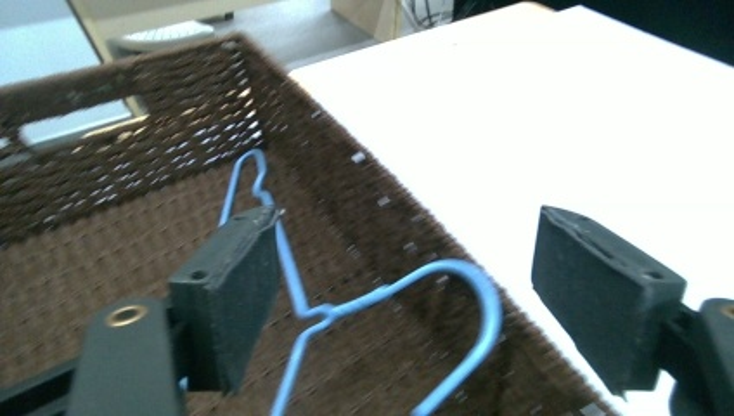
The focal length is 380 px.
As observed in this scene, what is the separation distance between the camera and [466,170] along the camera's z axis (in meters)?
0.371

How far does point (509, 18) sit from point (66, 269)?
69.8 centimetres

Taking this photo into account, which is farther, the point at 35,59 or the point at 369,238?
the point at 35,59

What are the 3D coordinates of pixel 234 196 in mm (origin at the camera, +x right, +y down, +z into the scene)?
(-118, -9, 338)

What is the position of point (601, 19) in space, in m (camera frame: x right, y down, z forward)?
(0.397, -0.315, 0.625)

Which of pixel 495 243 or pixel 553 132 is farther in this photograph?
pixel 553 132

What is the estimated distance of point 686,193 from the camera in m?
0.358

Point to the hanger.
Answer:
(374, 297)

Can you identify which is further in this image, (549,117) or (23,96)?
(549,117)

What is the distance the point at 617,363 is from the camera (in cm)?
7.4

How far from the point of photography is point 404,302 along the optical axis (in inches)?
10.17

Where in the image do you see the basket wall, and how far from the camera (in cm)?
(364, 200), 24.2 cm

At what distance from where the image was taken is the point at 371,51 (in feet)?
1.819

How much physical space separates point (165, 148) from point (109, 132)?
0.141ft

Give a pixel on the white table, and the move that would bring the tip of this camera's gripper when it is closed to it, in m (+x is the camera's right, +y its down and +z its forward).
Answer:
(561, 111), offset (0.223, -0.120, 0.330)

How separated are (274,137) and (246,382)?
207 millimetres

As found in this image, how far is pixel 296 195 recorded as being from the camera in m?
0.338

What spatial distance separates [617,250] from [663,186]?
1.229 ft

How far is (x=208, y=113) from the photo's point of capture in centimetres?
33.3

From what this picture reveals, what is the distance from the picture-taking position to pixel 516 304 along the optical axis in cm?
15.6
